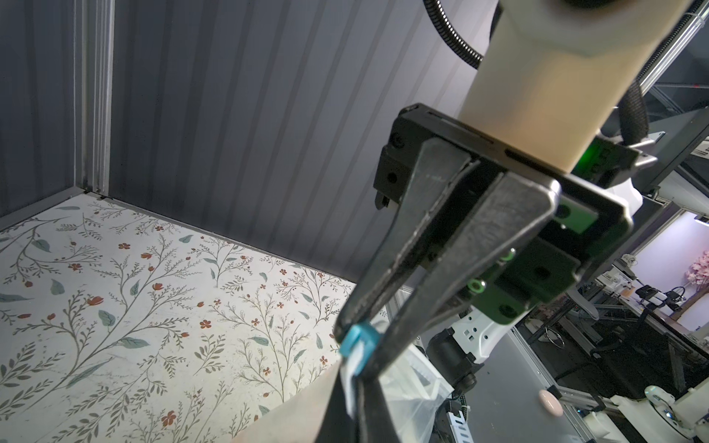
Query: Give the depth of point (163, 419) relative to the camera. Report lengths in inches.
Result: Somewhere near 11.8 inches.
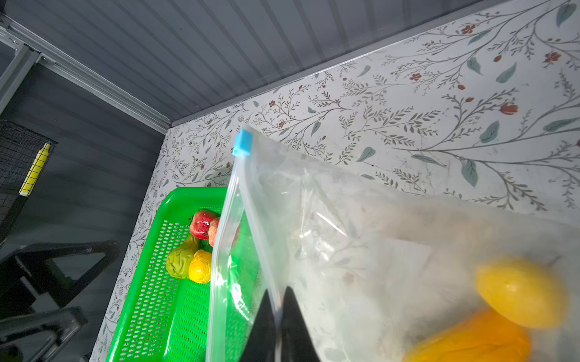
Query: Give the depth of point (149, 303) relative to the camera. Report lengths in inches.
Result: Somewhere near 16.0 inches.
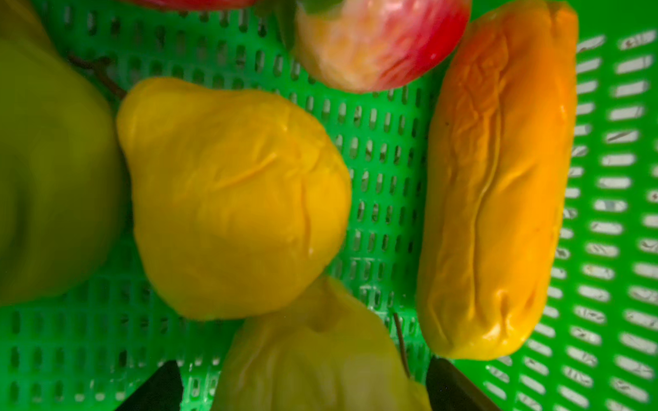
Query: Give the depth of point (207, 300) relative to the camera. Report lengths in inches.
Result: Somewhere near 2.2 inches.
